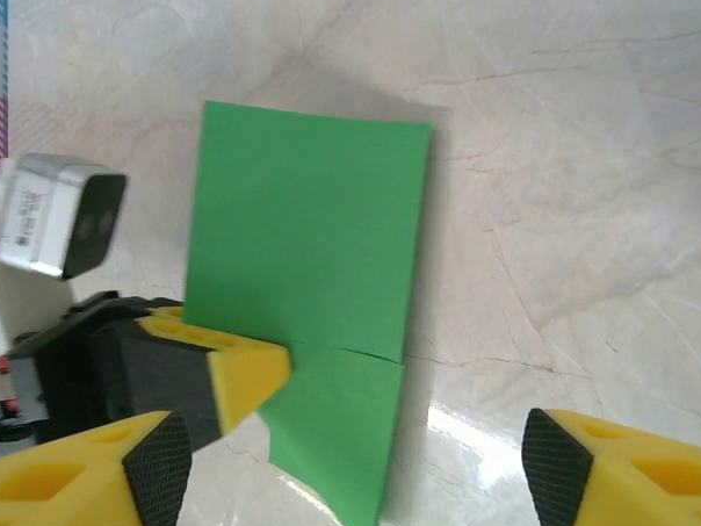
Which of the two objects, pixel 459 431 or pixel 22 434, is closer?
pixel 22 434

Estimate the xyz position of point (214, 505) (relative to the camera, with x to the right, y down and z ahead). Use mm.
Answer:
(-96, 172, 320)

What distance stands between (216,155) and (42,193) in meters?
0.071

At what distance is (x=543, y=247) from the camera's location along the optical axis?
0.172 metres

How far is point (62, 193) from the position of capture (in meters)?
0.166

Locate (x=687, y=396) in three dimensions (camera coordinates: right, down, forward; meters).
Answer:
(0.110, 0.043, 0.147)

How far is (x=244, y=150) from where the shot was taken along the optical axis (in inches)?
8.06

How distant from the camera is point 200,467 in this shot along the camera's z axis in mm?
329

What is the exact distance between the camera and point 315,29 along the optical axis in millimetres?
232

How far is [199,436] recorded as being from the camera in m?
0.181

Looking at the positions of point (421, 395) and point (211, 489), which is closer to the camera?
point (421, 395)

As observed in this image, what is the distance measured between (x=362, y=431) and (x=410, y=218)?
0.327ft

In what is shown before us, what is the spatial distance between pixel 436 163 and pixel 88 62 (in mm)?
355

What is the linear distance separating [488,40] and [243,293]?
0.149 meters

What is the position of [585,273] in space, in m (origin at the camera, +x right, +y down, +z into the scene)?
(0.085, 0.004, 0.163)

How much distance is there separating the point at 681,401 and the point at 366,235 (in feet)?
0.419

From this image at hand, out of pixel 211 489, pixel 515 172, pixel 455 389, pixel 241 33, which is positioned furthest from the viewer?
pixel 211 489

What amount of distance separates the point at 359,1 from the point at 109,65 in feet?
0.841

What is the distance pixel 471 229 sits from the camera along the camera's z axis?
0.189m

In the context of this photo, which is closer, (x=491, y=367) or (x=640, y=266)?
(x=640, y=266)

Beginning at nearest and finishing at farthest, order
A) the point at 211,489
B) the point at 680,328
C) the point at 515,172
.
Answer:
the point at 680,328
the point at 515,172
the point at 211,489

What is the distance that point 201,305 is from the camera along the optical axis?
21.4 cm

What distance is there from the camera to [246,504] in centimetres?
29.7
